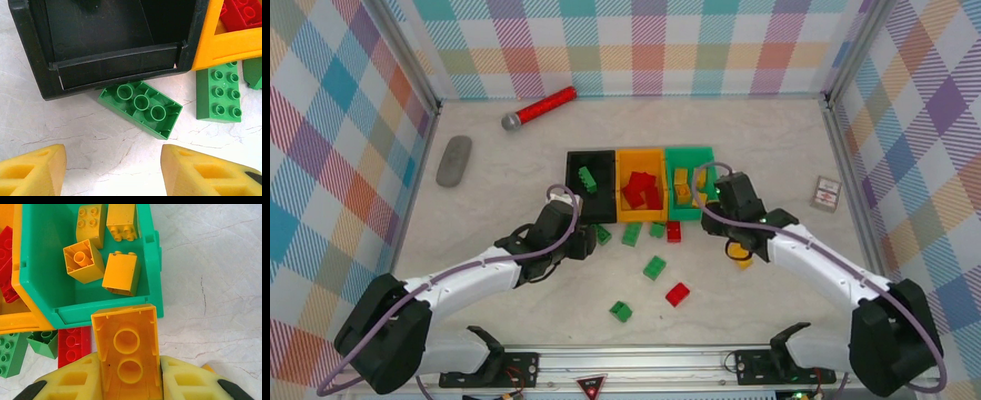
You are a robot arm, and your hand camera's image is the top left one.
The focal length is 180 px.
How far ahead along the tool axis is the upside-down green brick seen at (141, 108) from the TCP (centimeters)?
approx. 5.9 centimeters
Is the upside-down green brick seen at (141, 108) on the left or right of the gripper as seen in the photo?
right
